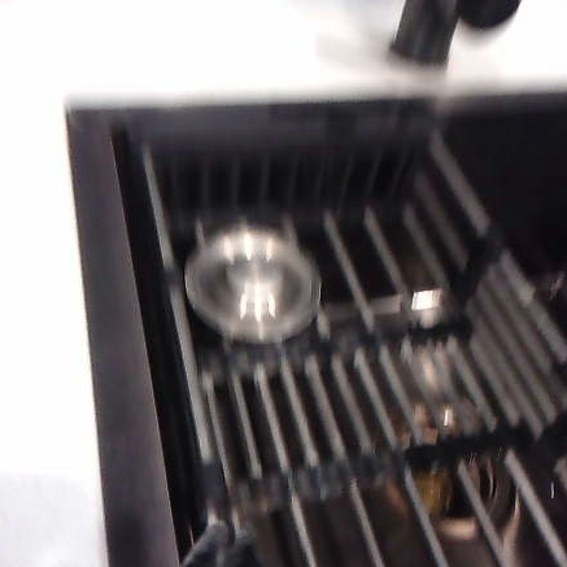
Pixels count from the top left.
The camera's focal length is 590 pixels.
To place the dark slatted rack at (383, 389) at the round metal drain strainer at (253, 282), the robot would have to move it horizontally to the left in the image.
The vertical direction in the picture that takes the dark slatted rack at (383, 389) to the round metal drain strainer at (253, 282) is up.
